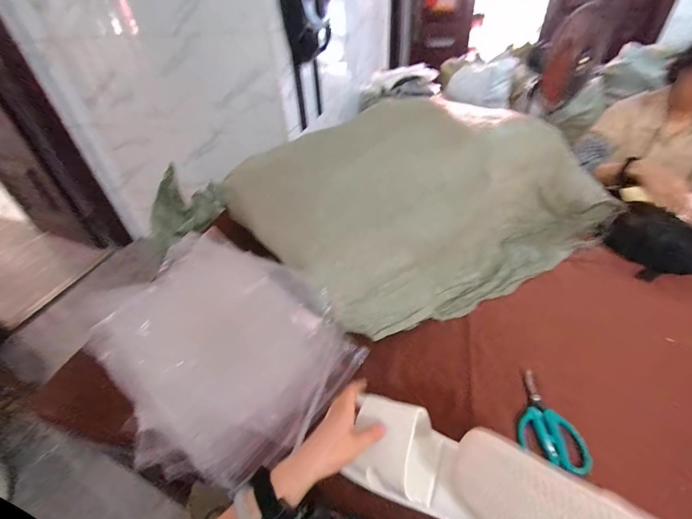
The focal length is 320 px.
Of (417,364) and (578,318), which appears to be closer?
(417,364)

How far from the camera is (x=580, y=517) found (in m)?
0.276

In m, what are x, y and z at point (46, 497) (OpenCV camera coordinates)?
(-1.171, 0.933, 1.249)

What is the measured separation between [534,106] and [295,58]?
1.428 metres

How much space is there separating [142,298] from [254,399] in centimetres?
30.3

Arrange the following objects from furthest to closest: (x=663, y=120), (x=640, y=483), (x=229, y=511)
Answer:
(x=663, y=120), (x=640, y=483), (x=229, y=511)

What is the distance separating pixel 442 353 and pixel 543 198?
1.770 feet

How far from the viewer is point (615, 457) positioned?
46.3 cm

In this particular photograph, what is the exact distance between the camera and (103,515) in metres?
1.315

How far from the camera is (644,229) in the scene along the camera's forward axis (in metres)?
0.700

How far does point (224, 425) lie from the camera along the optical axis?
474mm

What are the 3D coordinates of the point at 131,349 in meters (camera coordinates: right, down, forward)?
(-0.380, 0.160, 0.565)

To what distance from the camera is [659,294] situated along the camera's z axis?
2.121ft

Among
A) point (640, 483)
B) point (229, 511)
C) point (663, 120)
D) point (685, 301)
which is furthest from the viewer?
point (663, 120)

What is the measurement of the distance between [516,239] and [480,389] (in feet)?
1.450

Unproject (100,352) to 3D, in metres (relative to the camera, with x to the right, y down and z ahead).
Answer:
(-0.446, 0.169, 0.579)

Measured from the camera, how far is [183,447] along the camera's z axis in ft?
1.527

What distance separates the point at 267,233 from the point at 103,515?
152.6cm

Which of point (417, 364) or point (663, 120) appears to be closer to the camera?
point (417, 364)

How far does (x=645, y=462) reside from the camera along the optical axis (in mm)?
452

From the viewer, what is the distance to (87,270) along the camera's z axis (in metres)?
2.162

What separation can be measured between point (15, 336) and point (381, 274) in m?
2.227

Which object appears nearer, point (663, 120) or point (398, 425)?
point (398, 425)
